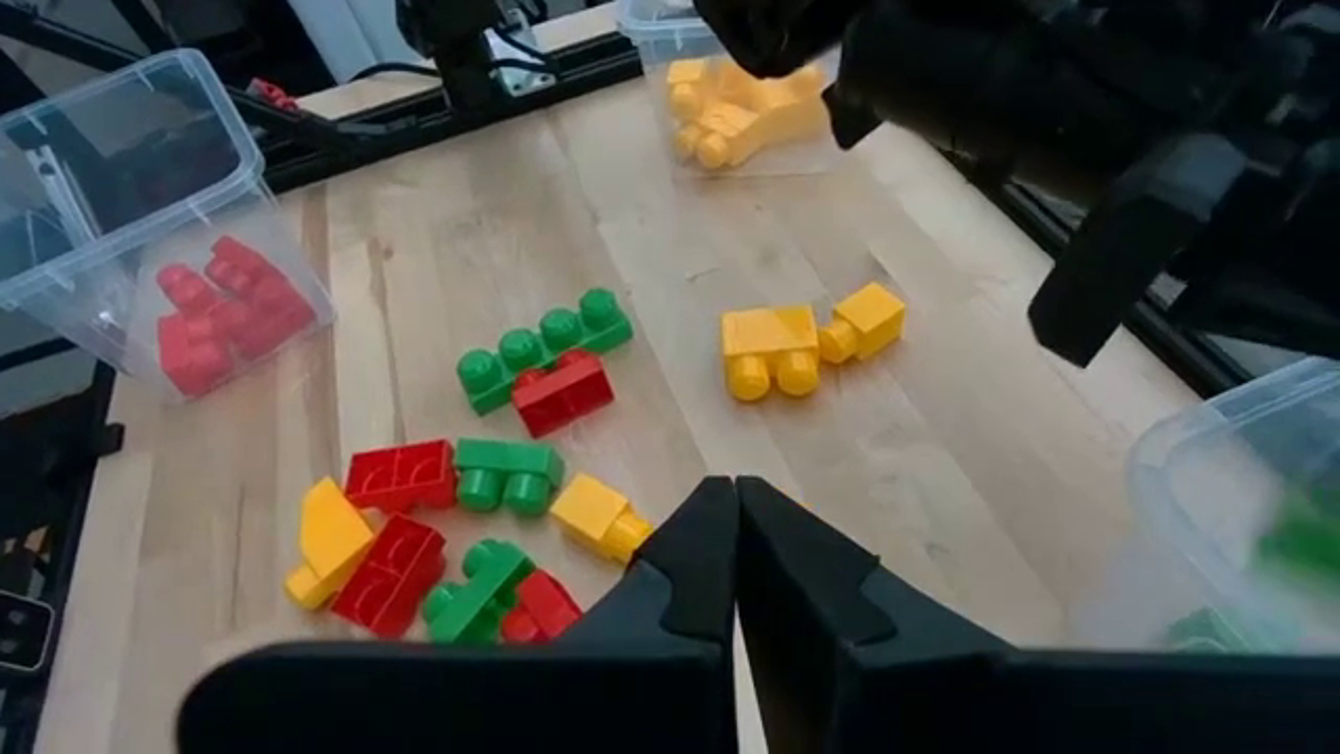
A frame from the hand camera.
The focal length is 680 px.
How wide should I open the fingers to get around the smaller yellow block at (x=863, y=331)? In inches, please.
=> 1.6 inches
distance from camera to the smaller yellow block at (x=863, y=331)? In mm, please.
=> 443 millimetres
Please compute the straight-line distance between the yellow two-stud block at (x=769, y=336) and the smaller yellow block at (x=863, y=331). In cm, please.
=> 6.1 centimetres
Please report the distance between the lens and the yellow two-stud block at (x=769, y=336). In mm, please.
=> 449 millimetres
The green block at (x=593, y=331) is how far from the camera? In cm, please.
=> 48.7 centimetres
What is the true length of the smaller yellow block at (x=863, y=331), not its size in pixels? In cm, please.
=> 6.3 centimetres
